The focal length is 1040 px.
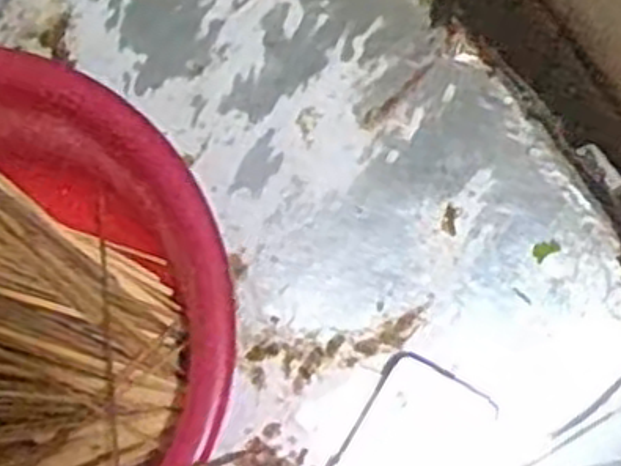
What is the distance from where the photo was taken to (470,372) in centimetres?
70.7

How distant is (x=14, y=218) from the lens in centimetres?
65.5

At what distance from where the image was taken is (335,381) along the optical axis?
2.323 feet

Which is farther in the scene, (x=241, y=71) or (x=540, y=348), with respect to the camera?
(x=241, y=71)

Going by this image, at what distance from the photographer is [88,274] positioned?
2.174 feet

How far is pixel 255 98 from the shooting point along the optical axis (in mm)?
788

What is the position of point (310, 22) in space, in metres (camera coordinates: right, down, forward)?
(0.000, -0.162, 0.807)

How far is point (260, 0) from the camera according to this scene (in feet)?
2.67

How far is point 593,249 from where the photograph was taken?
2.421 ft

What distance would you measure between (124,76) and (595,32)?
0.35 m

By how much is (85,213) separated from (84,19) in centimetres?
16.9

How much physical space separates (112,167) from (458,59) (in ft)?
0.89

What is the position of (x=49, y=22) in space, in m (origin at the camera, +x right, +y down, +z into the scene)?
(-0.202, -0.163, 0.809)

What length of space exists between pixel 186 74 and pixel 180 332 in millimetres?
219

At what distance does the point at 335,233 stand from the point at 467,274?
0.10m

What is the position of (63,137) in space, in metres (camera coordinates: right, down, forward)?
(-0.169, -0.065, 0.710)

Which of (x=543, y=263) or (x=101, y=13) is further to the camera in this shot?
(x=101, y=13)

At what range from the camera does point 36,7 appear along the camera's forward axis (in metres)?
0.81

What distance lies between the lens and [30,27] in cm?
80.4

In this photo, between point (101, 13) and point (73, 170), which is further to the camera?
point (101, 13)

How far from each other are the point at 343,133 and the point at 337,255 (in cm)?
9.8
